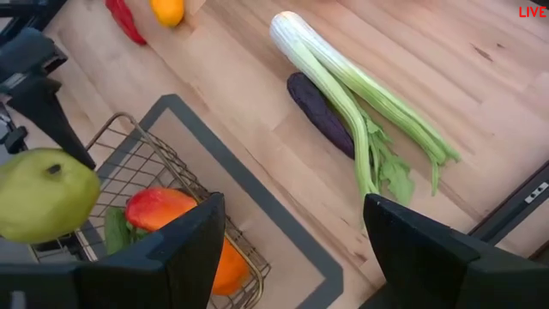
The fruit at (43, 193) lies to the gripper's left.
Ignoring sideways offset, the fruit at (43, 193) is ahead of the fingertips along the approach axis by 0.088 meters.
